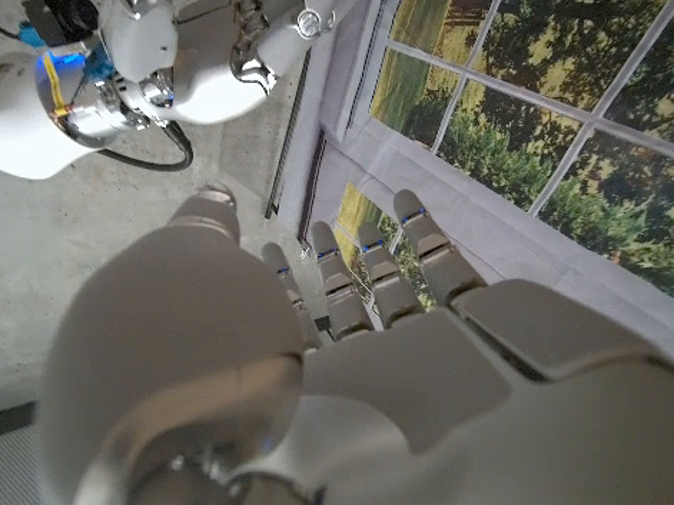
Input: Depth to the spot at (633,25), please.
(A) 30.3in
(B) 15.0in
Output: B
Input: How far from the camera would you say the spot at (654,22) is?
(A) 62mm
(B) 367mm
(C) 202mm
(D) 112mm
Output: B
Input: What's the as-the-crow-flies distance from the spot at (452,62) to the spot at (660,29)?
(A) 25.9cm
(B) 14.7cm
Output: A
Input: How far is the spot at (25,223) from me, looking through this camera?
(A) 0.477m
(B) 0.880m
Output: B
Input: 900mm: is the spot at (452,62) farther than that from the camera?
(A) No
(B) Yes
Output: A
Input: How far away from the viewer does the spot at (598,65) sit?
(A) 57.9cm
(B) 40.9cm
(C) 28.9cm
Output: B
